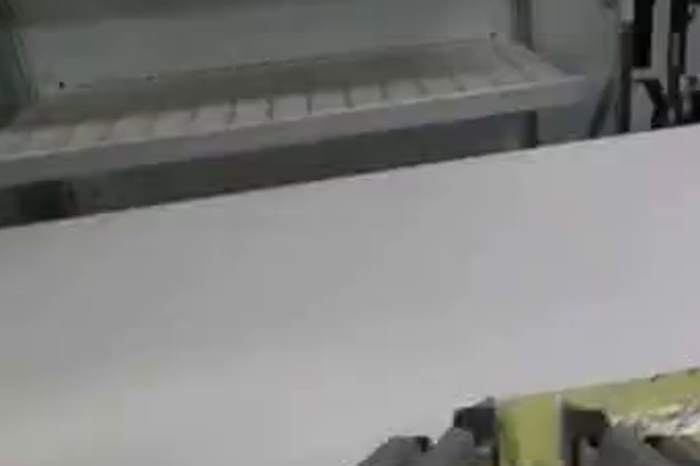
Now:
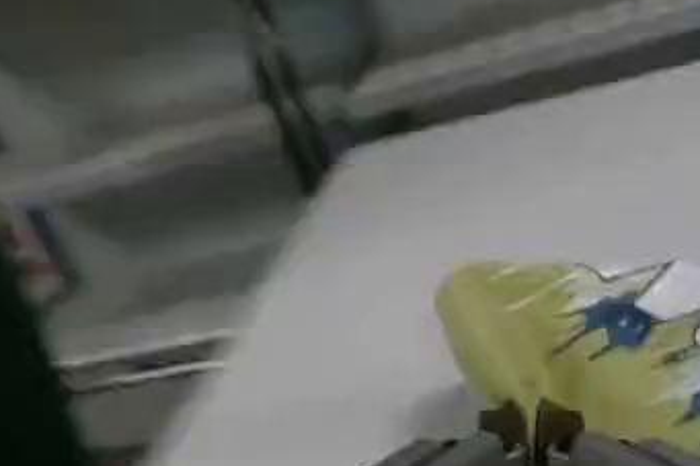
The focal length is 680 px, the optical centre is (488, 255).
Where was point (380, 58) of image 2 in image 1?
[16, 122]
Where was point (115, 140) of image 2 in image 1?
out of view
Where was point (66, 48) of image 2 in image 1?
out of view
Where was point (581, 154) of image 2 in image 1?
[145, 283]
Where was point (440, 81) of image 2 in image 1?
[73, 158]
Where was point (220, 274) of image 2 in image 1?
out of view
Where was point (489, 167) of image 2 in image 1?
[33, 290]
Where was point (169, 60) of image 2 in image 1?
out of view
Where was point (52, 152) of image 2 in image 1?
out of view
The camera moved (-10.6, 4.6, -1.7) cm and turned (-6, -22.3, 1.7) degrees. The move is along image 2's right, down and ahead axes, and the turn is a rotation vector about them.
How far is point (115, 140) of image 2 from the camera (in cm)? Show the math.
Match in image 1: out of view, so can't triangulate
Estimated depth ≈ 131.2 cm
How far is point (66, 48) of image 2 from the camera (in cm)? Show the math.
Match in image 1: out of view, so can't triangulate
Estimated depth ≈ 140.0 cm
